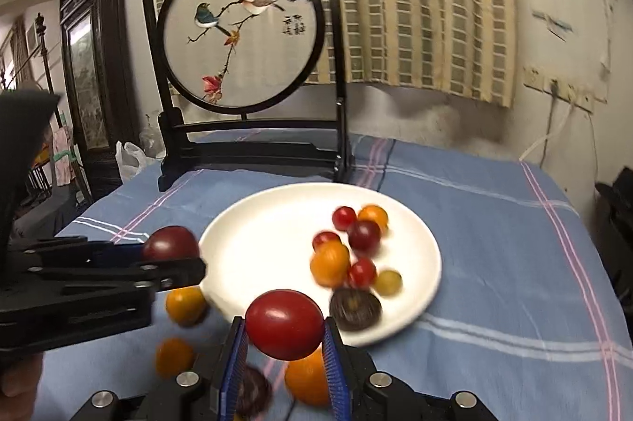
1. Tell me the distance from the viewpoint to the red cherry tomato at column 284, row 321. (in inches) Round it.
approx. 4 in
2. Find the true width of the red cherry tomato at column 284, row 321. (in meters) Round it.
approx. 0.03 m
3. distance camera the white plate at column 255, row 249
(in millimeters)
approx. 336 mm
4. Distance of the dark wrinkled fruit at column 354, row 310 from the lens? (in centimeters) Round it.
approx. 23 cm
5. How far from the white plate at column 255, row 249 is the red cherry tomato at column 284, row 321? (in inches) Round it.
approx. 9 in
